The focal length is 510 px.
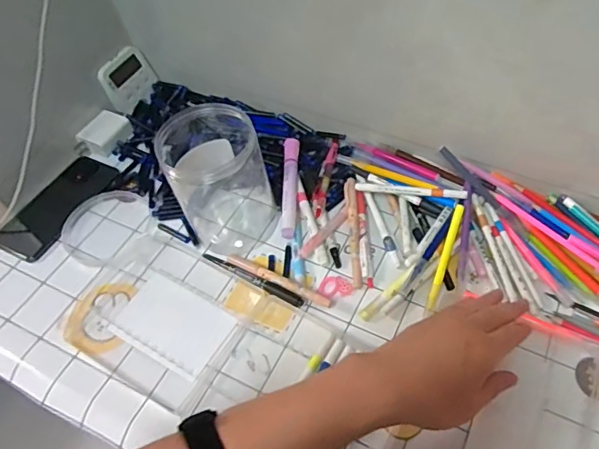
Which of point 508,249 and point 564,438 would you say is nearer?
point 564,438

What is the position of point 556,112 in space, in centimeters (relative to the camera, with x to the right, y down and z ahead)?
(26.1, -11.3, 47.8)

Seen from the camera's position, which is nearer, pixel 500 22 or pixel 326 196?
pixel 500 22

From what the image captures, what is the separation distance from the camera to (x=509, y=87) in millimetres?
492

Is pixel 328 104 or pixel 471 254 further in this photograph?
pixel 328 104

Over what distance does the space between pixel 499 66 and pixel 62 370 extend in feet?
1.770

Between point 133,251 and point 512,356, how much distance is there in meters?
0.440

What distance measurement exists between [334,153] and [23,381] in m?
0.415

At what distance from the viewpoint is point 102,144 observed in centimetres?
72.8

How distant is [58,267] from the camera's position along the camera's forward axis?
0.645 metres

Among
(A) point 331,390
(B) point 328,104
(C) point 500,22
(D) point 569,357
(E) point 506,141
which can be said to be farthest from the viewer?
(B) point 328,104

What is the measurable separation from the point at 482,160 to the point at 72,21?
0.546 m

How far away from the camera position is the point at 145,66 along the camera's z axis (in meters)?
0.770

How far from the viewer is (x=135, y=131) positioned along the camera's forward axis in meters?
0.752

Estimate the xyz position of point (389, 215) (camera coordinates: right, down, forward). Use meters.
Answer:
(0.112, -0.013, 0.614)

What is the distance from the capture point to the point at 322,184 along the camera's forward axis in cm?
63.6

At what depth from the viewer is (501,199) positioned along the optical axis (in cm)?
56.9

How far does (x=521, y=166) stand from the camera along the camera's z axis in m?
0.554

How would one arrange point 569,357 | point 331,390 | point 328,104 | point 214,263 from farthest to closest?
point 328,104 > point 214,263 > point 569,357 > point 331,390

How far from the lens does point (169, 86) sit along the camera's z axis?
2.574ft

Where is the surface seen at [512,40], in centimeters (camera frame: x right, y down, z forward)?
(20.4, -17.6, 45.0)

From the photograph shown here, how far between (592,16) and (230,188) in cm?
45.0

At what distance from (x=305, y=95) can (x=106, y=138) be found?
11.02 inches
